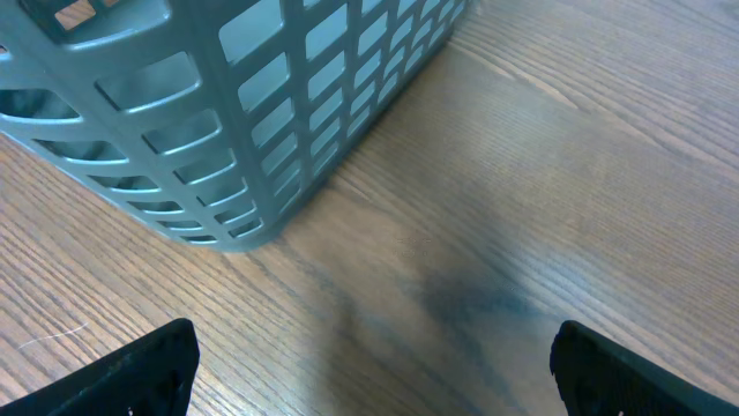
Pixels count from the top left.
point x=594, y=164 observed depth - 29.4 cm
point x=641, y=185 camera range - 28.7 cm
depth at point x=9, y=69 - 8.3 cm
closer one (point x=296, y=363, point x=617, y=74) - point x=296, y=363
